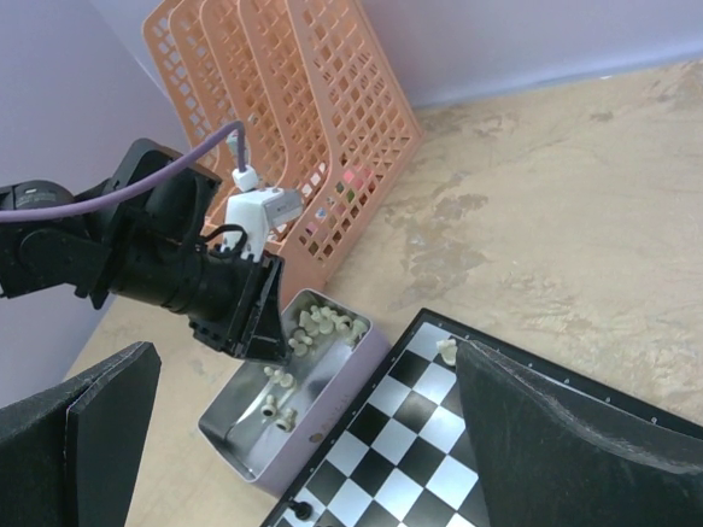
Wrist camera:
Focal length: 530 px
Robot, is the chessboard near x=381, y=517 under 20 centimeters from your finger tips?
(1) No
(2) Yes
1
